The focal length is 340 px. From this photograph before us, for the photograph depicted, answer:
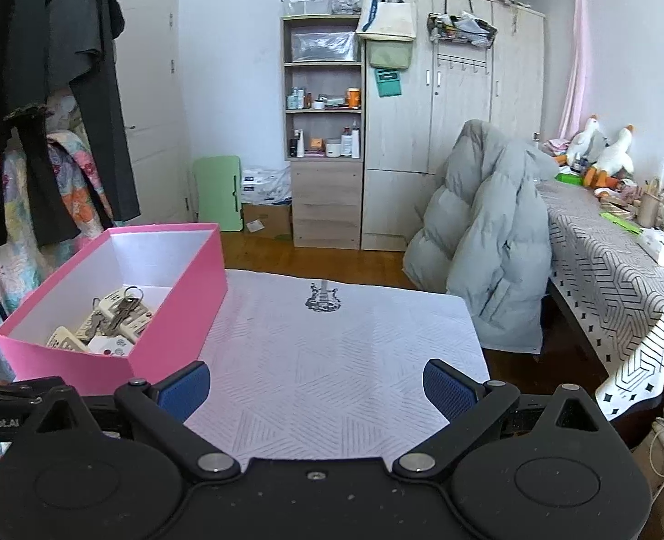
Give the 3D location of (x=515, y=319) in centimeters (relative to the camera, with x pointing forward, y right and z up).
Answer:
(91.6, 54.9, -14.1)

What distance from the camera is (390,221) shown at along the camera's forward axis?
2.20 m

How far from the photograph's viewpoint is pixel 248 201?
7.749 feet

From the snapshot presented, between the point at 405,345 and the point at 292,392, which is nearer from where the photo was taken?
the point at 292,392

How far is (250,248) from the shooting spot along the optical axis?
2352mm

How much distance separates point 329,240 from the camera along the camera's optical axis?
2.33m

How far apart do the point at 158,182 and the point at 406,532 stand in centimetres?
242.0

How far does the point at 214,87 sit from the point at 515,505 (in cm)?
263.8

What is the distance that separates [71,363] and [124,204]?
3.009 ft

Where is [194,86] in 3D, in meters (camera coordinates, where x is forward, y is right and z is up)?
(2.124, -0.990, 1.371)

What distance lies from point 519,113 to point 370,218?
1225 mm

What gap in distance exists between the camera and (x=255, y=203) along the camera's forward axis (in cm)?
237.2

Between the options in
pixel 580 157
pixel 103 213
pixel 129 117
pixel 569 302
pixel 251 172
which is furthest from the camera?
pixel 251 172

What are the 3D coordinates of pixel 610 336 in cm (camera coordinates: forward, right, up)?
(55.0, 60.5, -13.1)

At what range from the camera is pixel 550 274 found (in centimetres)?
89.4

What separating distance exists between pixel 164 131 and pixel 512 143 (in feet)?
7.07

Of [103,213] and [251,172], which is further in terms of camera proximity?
[251,172]

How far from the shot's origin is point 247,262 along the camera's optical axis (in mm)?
2170

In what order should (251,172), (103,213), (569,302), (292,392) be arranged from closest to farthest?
1. (292,392)
2. (569,302)
3. (103,213)
4. (251,172)

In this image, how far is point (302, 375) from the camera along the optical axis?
0.38 metres

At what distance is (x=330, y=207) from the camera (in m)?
2.20

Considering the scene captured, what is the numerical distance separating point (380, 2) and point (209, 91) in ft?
4.42

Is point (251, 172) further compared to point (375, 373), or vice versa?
point (251, 172)
